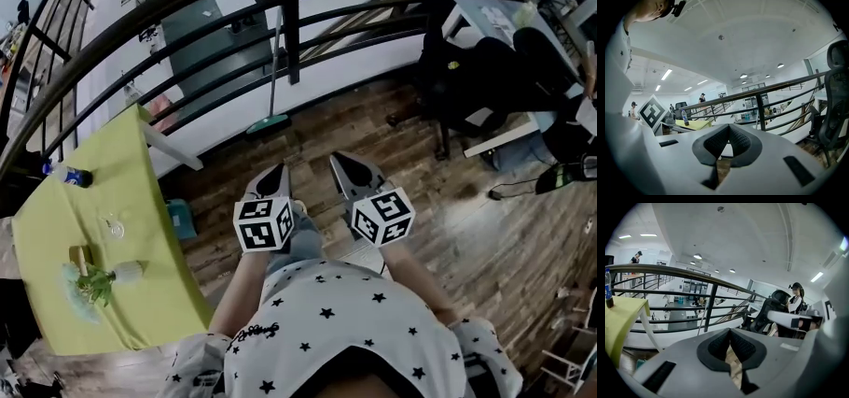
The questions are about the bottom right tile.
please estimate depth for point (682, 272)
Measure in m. 0.408 metres
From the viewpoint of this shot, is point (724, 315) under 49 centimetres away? nope
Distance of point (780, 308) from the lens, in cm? 62.4 centimetres
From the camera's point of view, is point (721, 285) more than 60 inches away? nope
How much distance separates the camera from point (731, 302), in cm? 356.2 centimetres
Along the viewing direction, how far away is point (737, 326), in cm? 142.7 centimetres
